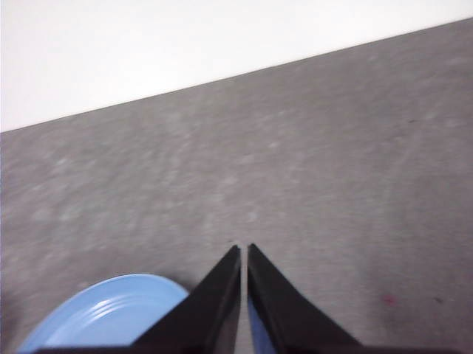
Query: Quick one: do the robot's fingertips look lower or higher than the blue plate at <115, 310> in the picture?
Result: The robot's fingertips are higher in the picture.
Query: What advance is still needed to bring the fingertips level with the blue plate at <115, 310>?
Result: Roughly 163mm.
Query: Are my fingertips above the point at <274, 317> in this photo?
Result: Yes.
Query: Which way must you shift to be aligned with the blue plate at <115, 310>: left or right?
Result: My answer: left.
